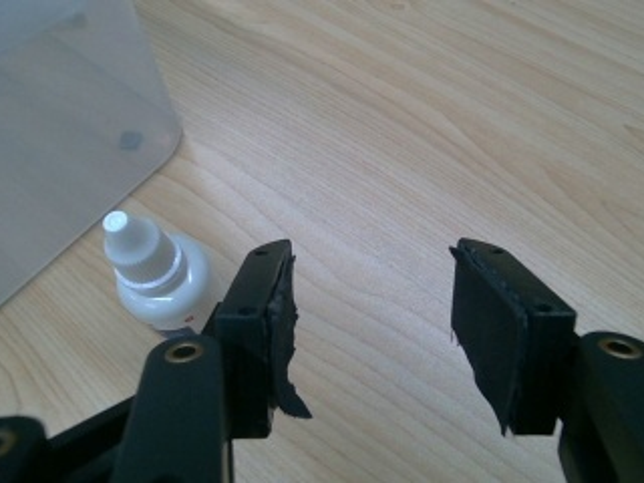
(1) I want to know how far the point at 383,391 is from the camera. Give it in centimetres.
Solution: 17.4 cm
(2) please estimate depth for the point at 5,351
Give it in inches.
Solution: 7.2 in
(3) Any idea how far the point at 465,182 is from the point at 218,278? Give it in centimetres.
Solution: 13.0 cm
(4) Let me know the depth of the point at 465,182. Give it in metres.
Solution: 0.219 m
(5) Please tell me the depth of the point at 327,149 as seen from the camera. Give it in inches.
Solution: 9.0 in
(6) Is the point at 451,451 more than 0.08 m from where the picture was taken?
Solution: Yes
